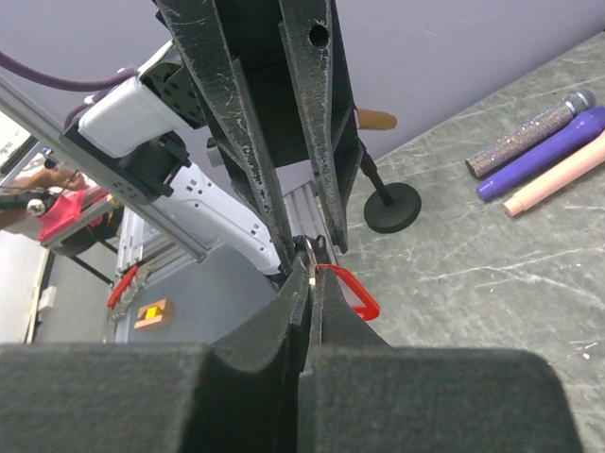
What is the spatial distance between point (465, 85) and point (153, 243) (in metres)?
0.851

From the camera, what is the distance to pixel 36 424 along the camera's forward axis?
0.102ft

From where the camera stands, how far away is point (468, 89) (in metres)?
0.832

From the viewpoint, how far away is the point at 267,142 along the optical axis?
20.4cm

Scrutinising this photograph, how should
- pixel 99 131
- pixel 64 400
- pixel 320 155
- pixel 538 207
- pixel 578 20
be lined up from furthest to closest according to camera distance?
pixel 578 20, pixel 538 207, pixel 99 131, pixel 320 155, pixel 64 400

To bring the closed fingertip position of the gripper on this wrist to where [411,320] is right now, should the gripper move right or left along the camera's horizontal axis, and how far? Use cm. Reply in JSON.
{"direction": "right", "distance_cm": 16.3}

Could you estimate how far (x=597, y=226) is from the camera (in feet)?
1.825

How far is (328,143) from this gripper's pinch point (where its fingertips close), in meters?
0.049

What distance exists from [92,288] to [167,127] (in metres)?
2.527

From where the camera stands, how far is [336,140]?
0.554 ft

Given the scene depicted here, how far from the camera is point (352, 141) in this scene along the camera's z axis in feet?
0.667

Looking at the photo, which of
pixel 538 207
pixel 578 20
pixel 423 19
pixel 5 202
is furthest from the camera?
pixel 5 202

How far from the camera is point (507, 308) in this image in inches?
21.89

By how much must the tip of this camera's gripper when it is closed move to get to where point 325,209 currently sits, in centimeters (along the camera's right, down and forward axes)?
(0.4, -2.4, 0.3)

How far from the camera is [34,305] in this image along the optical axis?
2.782 meters

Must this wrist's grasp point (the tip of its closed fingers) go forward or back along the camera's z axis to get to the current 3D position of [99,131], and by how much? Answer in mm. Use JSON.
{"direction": "forward", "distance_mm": 287}

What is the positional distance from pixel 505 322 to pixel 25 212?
1483mm

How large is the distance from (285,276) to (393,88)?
446 millimetres

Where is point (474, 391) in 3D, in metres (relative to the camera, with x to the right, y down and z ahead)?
(0.013, 0.013, 0.030)

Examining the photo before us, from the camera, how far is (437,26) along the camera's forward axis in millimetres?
732

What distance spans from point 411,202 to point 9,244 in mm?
3068

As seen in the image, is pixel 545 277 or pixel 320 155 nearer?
pixel 320 155

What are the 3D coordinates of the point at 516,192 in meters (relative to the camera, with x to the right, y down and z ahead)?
(0.355, -0.057, 0.654)

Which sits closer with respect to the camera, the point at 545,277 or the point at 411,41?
the point at 545,277

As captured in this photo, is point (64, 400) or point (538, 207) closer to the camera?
point (64, 400)

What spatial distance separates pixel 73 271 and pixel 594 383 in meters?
3.052

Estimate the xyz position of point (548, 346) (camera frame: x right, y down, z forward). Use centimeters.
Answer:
(31.6, 15.5, 50.3)
